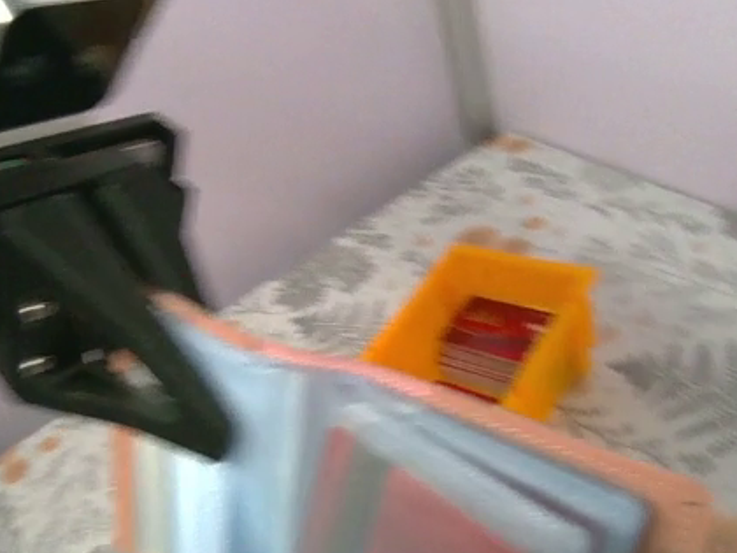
**Question:** Point (128,46) and point (200,107): distance? Answer in cm. No need to be exact. Just the number.
**Answer:** 54

**Question:** How far is point (674,295) from where the picture was taken? Answer in cm. No need to be exact. Just the number.
**Answer:** 62

**Question:** Could you check if point (713,76) is closer to the camera than 30cm?
**Answer:** no

**Question:** Identify whichever of point (586,429) and point (200,107) lies farther from the camera.
**Answer:** point (200,107)

**Question:** Tell me the distance from the camera to point (128,46). Answer in cm. No need to be exact. Just the number.
**Answer:** 19

